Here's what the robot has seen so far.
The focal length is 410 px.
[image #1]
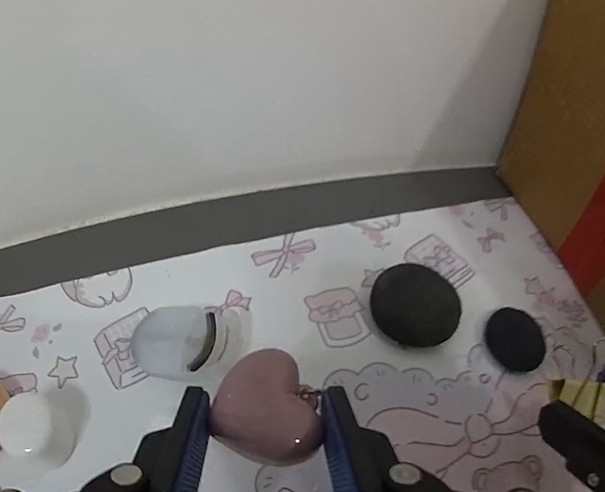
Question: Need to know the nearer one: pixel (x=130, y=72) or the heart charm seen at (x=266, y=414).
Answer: The heart charm seen at (x=266, y=414), by the look of it.

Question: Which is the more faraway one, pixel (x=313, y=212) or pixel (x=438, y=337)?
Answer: Pixel (x=313, y=212), it's more distant.

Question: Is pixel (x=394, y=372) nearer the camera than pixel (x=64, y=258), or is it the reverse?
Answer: Should be pixel (x=394, y=372).

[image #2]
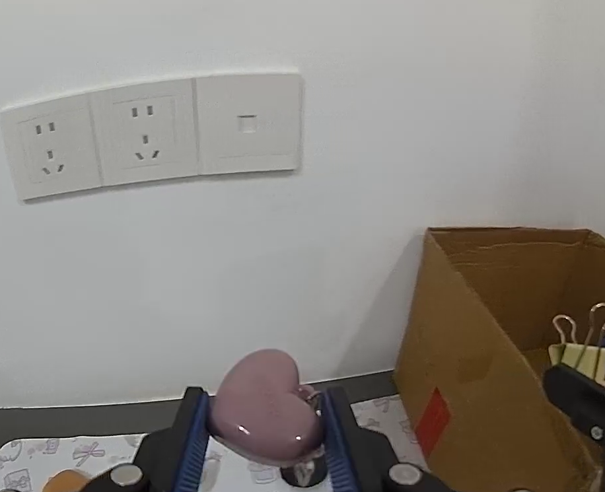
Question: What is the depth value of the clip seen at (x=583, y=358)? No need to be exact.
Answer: It's 138 millimeters away.

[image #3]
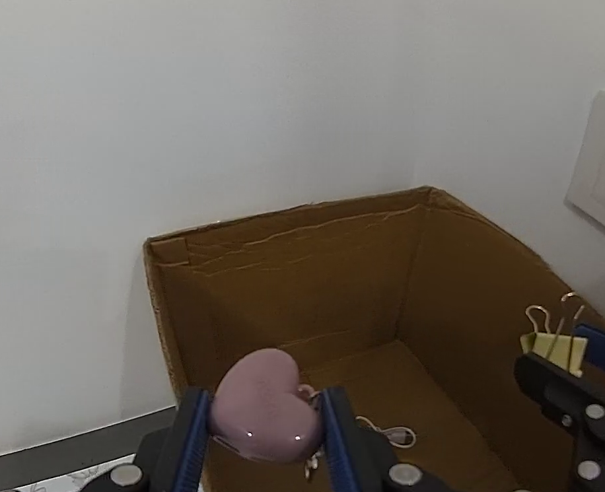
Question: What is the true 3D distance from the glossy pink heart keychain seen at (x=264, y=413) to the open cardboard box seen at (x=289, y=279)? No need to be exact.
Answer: They're about 268 millimeters apart.

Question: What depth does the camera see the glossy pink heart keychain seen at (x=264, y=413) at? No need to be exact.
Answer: Estimated at 102 millimeters.

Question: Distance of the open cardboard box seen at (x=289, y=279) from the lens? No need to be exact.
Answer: Somewhere near 370 millimeters.

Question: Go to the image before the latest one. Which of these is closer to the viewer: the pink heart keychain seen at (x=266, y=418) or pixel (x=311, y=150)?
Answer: Closer: the pink heart keychain seen at (x=266, y=418)

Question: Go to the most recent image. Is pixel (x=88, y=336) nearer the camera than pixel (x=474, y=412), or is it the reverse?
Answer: Pixel (x=88, y=336) is nearer.

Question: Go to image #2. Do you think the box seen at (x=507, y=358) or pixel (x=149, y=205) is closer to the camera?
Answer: The closer one is the box seen at (x=507, y=358).

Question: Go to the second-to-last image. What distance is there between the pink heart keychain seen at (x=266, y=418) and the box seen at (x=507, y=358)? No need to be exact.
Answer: 234 millimeters or so.

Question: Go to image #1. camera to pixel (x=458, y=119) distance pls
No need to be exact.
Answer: The camera is 294 millimeters from pixel (x=458, y=119).

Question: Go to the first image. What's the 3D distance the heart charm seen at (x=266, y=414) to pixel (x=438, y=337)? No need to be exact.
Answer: The distance is about 130 millimeters.

